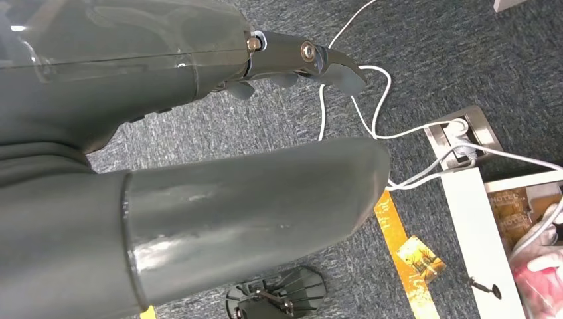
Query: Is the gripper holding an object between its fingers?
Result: No, the gripper is not holding anything.
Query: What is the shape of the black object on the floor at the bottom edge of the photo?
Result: Round, with radiating spokes
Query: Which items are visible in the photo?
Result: Dark gripper fingers, white cables, a floor outlet, yellow tape, grey carpet, a black round object, a white-edged container
Query: Tell me how far into the scene the spot at 449,93 sits, measured from the camera. Answer in a sentence.
Result: It's about 60.4 cm away.
